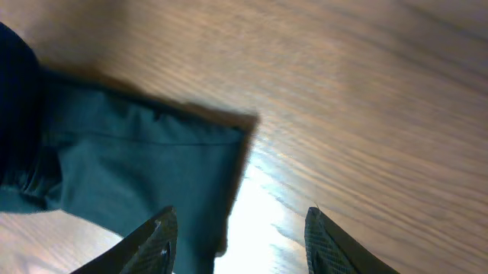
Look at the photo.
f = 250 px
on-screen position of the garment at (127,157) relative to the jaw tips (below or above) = Above.
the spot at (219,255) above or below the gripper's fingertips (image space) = Below.
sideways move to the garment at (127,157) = Left by 11.6 centimeters.
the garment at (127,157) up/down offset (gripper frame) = Down by 5.2 centimeters.
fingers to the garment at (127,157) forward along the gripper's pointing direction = 14.5 centimeters.
